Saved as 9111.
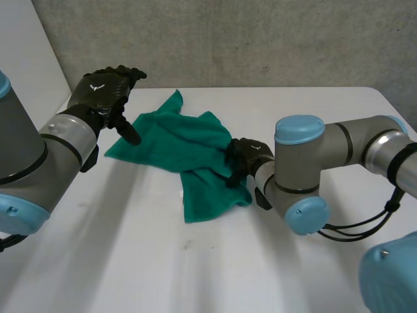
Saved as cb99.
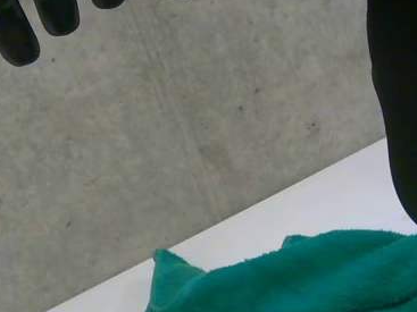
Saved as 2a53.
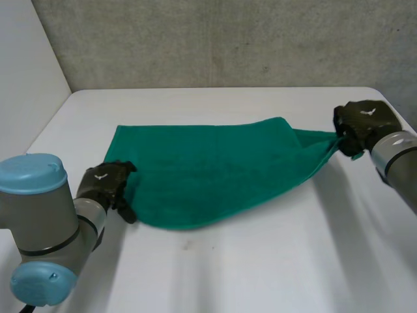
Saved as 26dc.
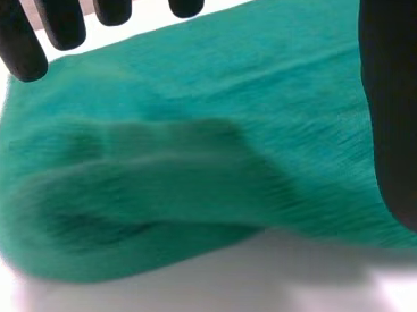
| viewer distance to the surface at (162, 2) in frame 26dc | 0.62 metres. |
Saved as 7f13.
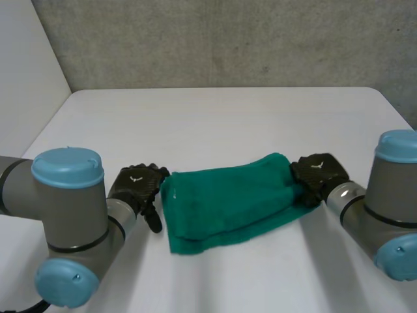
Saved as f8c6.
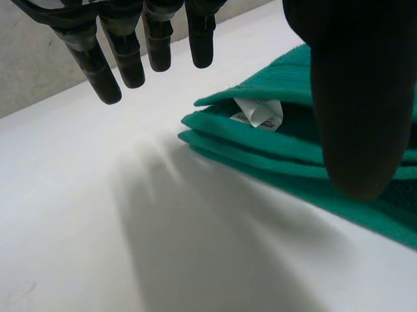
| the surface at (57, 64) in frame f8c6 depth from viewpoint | 0.58 metres. |
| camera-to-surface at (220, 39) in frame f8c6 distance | 0.61 metres. |
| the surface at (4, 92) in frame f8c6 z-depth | 0.56 metres. |
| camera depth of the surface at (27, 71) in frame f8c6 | 0.56 metres. |
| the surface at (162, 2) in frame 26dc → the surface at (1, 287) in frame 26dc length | 0.52 metres. |
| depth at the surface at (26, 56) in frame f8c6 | 0.55 metres. |
